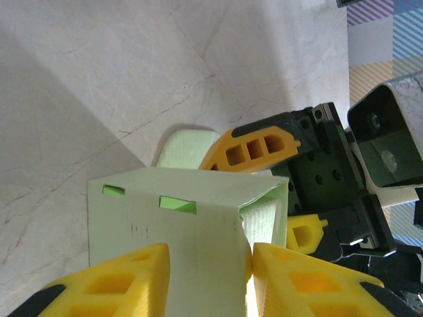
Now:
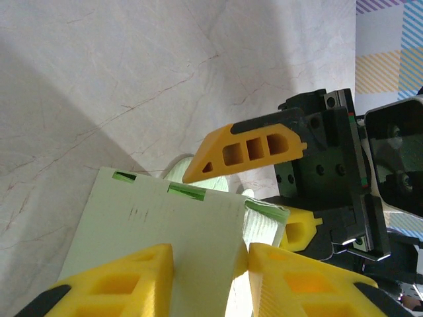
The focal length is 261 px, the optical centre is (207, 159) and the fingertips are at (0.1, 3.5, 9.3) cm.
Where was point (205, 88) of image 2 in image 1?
[202, 108]
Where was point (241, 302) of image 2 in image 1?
out of view
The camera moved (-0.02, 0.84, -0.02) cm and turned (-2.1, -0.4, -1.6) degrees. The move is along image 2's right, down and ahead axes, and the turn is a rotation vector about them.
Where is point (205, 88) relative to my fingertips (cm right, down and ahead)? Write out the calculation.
Same point in image 1: (202, 108)
Lens distortion: small
Without the rotation = (202, 108) rotated by (2.1, 0.4, 1.6) degrees = (205, 98)
Disparity in y = 98 - 88 = 10 px
Pixels from centre = 98 - 159 = -61 px
Depth = (focal length * move down - pixels from centre * move ahead) / disparity = (261 * 0.84 - (-61) * (-0.02)) / 10 = (219.24 - 1.22) / 10 = 218.02 / 10 = 21.8 cm
Right of the camera = (x - centre x) * depth / focal length = (205 - 207) * 21.8 / 261 = -0.2 cm
Down from the camera = (y - centre y) * depth / focal length = (88 - 159) * 21.8 / 261 = -5.9 cm
From the fingertips = (right, down, depth) - fingertips = (-0.2, -5.9, 21.8) - (0.1, 3.5, 9.3) = (-0.3, -9.4, 12.5) cm
Between the fingers? no
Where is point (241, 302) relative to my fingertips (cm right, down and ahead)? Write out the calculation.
Same point in image 1: out of view, so can't triangulate
Estimated depth: about 8.8 cm
Right of the camera = (x - centre x) * depth / focal length = (241 - 207) * 8.8 / 261 = 1.1 cm
Down from the camera = (y - centre y) * depth / focal length = (302 - 159) * 8.8 / 261 = 4.8 cm
From the fingertips = (right, down, depth) - fingertips = (1.1, 4.8, 8.8) - (0.1, 3.5, 9.3) = (1.0, 1.3, -0.5) cm
Between the fingers? maybe
